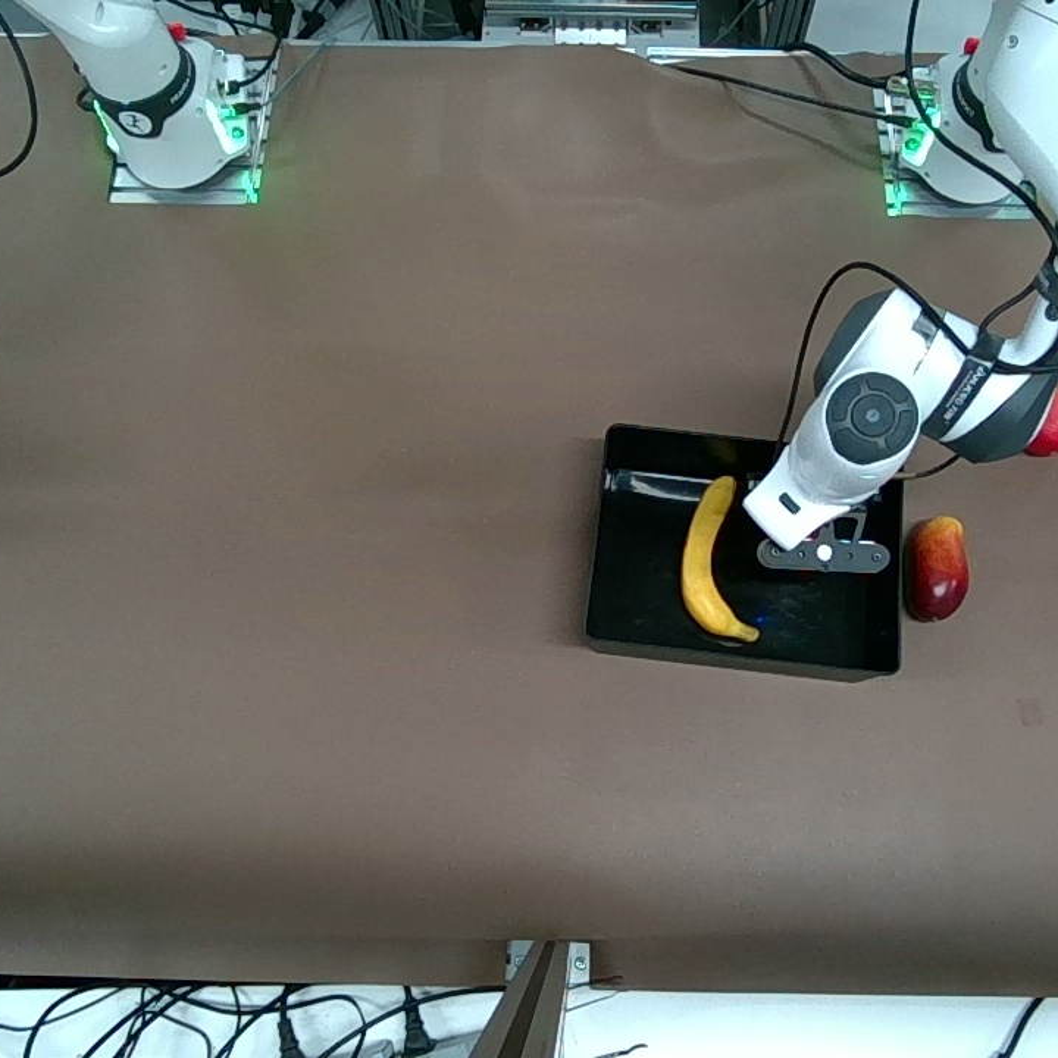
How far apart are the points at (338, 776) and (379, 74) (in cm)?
94.1
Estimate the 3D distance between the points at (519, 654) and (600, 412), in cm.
31.1
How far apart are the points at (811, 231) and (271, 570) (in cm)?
80.0
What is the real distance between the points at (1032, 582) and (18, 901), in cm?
114.3
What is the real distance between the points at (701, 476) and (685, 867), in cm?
43.3
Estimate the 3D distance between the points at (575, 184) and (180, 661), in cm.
76.9
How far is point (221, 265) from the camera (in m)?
1.232
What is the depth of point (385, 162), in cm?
127.7
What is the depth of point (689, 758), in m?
1.029
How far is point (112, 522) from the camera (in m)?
1.117
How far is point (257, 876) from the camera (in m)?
0.987
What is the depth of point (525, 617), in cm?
108.0
